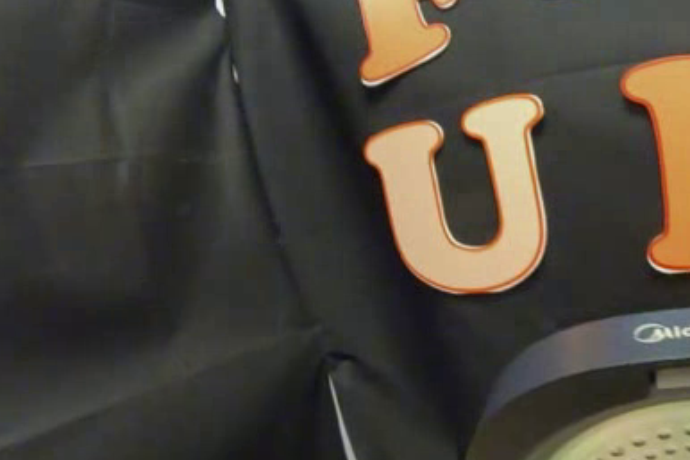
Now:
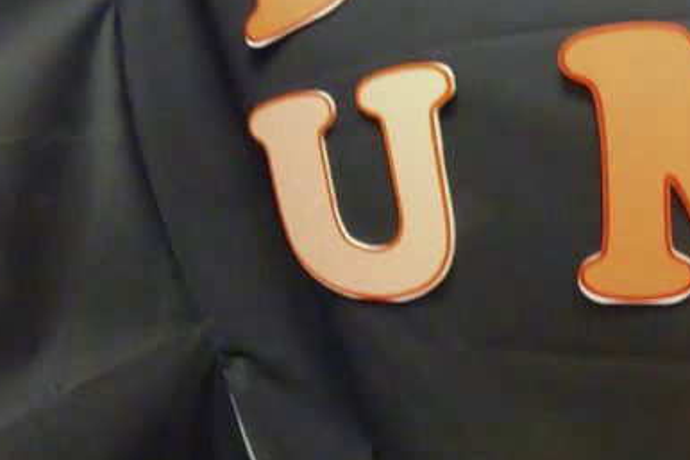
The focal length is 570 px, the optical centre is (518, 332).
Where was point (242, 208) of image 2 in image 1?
[349, 230]
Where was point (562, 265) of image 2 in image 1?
[634, 245]
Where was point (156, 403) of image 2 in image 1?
[270, 392]
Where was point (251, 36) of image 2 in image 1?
[365, 77]
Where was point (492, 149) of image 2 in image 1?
[573, 159]
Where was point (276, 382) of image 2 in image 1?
[374, 384]
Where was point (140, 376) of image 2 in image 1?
[257, 366]
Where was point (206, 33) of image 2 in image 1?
[315, 73]
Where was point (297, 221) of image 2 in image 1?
[407, 231]
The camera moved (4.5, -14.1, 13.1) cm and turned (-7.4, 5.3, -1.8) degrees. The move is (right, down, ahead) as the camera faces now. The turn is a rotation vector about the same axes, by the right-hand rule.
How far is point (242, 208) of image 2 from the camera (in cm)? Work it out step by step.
In image 1: (349, 230)
Lens distortion: too large to triangulate
Depth by eye ≈ 78.3 cm
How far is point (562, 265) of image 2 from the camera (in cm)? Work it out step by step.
In image 1: (634, 245)
Lens distortion: too large to triangulate
Depth by eye ≈ 60.5 cm
